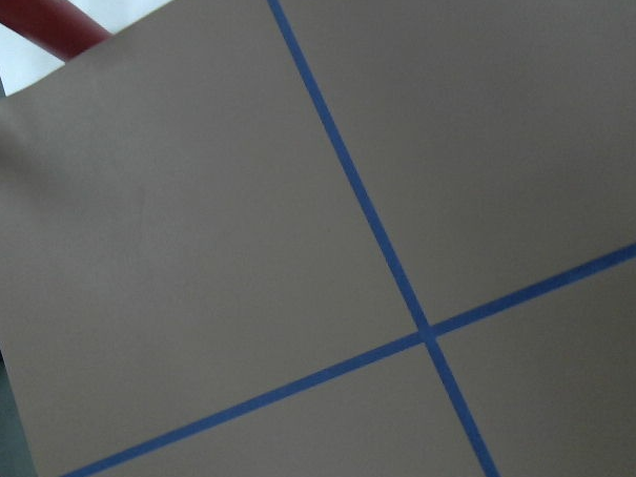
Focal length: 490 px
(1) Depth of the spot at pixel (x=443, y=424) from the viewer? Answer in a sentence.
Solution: I'd say 38.1 centimeters.
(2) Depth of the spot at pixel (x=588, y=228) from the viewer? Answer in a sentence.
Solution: I'd say 37.2 centimeters.
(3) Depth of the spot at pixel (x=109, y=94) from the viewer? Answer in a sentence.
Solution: I'd say 49.3 centimeters.
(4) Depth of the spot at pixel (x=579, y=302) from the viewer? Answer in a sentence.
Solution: I'd say 36.7 centimeters.
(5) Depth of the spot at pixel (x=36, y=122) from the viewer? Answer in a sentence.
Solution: I'd say 51.1 centimeters.
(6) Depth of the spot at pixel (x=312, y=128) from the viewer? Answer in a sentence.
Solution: I'd say 43.6 centimeters.
